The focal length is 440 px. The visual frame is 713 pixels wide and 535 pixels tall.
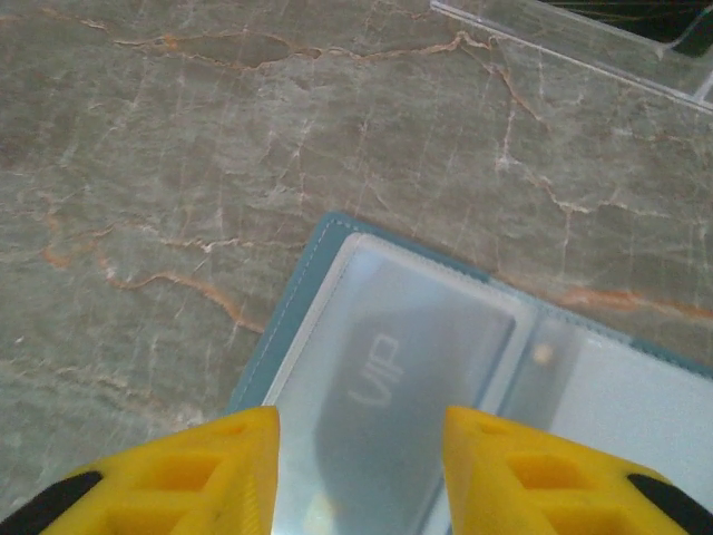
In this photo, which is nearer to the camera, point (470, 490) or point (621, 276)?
point (470, 490)

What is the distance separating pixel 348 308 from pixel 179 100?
0.113 meters

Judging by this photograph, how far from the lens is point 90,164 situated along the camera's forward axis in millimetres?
178

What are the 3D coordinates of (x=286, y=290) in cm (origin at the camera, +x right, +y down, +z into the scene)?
(-2.5, 0.9, 14.9)

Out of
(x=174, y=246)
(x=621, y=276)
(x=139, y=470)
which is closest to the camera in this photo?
(x=139, y=470)

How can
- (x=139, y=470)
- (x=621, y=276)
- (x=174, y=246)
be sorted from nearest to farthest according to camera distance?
(x=139, y=470)
(x=621, y=276)
(x=174, y=246)

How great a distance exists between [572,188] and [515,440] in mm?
97

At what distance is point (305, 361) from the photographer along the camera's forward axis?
5.54 inches

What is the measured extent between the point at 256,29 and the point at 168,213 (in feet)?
0.280

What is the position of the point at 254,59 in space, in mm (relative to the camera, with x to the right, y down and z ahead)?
(-43, -83, 177)

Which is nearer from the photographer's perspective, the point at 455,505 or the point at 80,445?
the point at 455,505

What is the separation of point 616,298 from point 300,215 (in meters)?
0.106

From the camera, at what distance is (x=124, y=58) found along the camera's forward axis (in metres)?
0.189

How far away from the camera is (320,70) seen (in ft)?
0.557

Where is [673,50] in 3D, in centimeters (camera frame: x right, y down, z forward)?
(10.4, -7.1, 14.3)

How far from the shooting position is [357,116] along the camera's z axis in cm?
16.2

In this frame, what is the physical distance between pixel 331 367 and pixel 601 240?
0.309ft

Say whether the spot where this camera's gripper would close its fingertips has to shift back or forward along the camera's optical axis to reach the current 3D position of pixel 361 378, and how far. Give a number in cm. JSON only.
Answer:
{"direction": "forward", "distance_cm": 4.3}

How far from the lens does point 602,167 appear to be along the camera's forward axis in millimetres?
142

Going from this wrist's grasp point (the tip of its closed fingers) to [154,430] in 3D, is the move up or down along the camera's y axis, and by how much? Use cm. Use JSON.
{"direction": "down", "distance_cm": 2.1}

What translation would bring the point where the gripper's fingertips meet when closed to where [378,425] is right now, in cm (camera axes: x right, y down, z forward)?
(0.5, 1.4, 3.9)

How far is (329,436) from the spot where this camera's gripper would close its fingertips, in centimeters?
4.6

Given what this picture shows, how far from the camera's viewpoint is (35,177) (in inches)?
7.12

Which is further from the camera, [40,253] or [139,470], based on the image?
[40,253]

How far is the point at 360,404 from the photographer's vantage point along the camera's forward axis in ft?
0.442

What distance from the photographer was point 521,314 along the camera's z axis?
0.441 ft

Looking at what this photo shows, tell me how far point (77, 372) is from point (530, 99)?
0.188 meters
